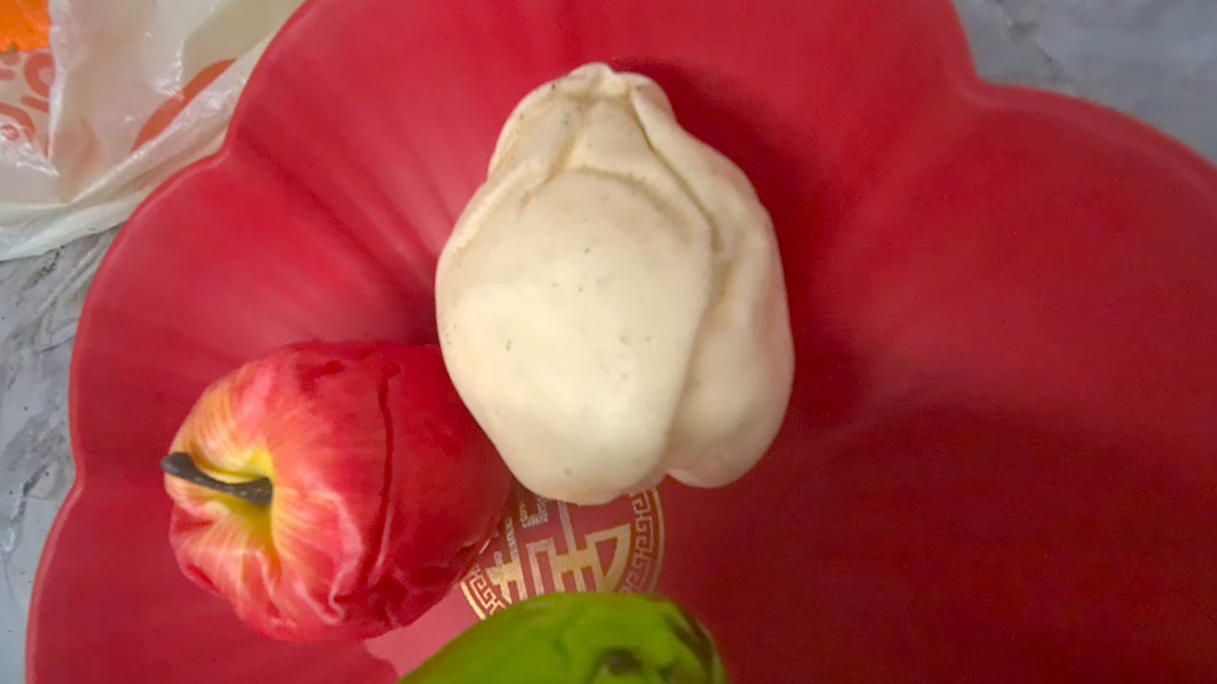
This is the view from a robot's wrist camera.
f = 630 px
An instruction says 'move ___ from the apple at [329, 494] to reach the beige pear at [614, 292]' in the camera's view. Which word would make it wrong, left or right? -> left
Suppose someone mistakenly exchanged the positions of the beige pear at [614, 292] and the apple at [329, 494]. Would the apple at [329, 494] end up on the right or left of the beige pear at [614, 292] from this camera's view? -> right
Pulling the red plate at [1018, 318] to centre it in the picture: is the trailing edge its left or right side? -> right
